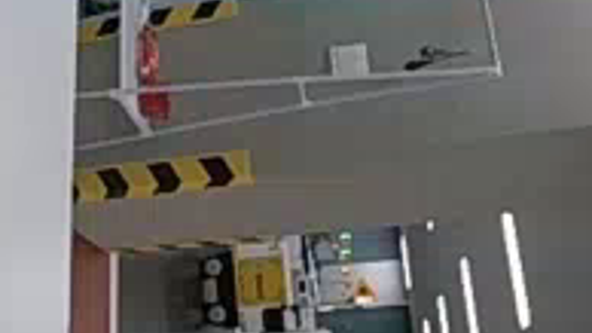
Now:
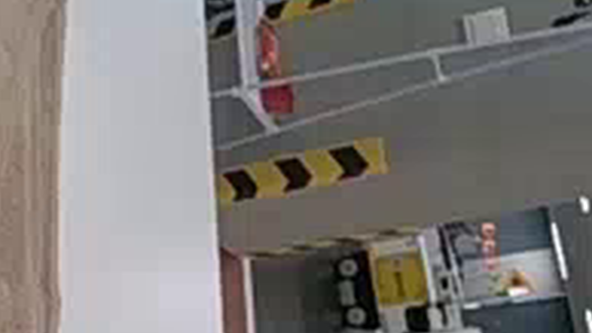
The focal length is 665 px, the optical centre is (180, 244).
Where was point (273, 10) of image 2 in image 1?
[157, 16]
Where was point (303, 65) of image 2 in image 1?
[181, 75]
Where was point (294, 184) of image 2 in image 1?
[163, 188]
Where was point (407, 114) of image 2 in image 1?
[273, 133]
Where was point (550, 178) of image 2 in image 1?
[393, 203]
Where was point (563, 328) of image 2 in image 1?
out of view
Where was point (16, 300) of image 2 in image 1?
out of view
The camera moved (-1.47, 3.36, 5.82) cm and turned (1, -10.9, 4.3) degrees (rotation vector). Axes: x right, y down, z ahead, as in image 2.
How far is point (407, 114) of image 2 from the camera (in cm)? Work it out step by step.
Match in image 1: (273, 133)
Lens distortion: small
Corrected for the turn = (273, 133) rotated by (-1, 10.9, -4.3) degrees = (398, 128)
Disparity in y = 128 - 114 = 14 px
Pixels from centre = 128 - 244 = -116 px
Depth = (focal length * move down - pixels from centre * move ahead) / disparity = (665 * 3.36 - (-116) * 5.82) / 14 = (2234.4 - (-675.12)) / 14 = 2909.52 / 14 = 207.8 cm
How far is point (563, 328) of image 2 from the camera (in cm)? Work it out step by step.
Match in image 1: out of view, so can't triangulate
Depth by eye ≈ 1197.3 cm
